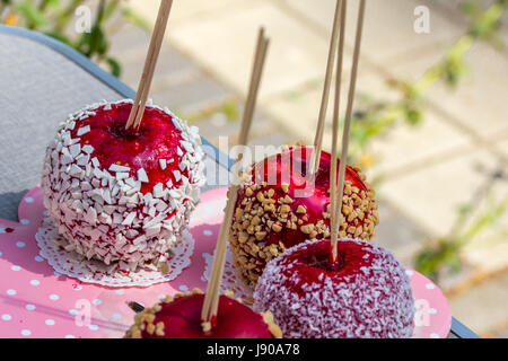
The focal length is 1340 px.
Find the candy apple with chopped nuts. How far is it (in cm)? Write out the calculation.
Pixel: (122, 184)
Edge pixels: (117, 267), (131, 100)
Apparent size = √((131 − 117)² + (267 − 100)²) = 168 px
Real size ≈ 8.5 cm
Distance from the camera = focal length × real size ÷ apparent size = 1340 × 8.5 ÷ 168 = 67.8 cm
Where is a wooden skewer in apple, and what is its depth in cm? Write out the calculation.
Pixel: (233, 191)
Edge pixels: (206, 328), (262, 28)
Apparent size = √((262 − 206)² + (328 − 28)²) = 305 px
Real size ≈ 13.3 cm
Distance from the camera = focal length × real size ÷ apparent size = 1340 × 13.3 ÷ 305 = 58.4 cm
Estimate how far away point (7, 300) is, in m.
0.67
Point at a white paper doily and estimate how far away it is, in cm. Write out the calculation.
Pixel: (104, 270)
Edge pixels: (40, 253), (187, 266)
Apparent size = √((187 − 40)² + (266 − 253)²) = 148 px
Real size ≈ 7.8 cm
Distance from the camera = focal length × real size ÷ apparent size = 1340 × 7.8 ÷ 148 = 70.6 cm
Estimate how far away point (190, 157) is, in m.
0.69
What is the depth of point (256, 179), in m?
0.69
